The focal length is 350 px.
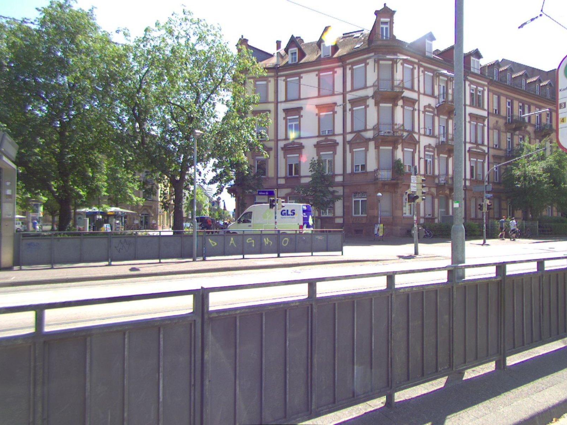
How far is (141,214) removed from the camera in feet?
212

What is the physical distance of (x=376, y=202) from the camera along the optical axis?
88.2 ft

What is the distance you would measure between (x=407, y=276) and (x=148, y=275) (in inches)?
260

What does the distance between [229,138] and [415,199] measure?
900 centimetres

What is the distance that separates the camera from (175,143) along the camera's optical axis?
66.6 feet

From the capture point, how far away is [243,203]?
3111cm

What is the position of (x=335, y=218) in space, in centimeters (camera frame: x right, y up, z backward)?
(479, -56, -3218)

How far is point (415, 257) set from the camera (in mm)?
13266

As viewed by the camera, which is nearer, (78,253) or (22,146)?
(78,253)

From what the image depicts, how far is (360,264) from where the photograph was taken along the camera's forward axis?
11537 mm

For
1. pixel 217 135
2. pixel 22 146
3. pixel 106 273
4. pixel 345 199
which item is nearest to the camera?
pixel 106 273

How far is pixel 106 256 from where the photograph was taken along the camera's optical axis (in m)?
10.3

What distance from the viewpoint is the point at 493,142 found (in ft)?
126

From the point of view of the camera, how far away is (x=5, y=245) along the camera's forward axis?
30.1ft

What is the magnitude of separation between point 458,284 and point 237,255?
7352 millimetres

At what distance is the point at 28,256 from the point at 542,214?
4935cm

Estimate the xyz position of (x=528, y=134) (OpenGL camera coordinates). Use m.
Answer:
(29.25, 8.92, -41.59)

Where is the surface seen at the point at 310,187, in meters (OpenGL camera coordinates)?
(2.25, 1.95, -28.41)

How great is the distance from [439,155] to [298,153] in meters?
13.6

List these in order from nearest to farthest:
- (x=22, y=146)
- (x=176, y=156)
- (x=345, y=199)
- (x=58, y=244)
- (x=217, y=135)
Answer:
1. (x=58, y=244)
2. (x=22, y=146)
3. (x=217, y=135)
4. (x=176, y=156)
5. (x=345, y=199)

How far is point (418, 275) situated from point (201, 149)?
1441 cm

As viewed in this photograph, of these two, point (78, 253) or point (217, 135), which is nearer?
point (78, 253)

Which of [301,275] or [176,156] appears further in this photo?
[176,156]
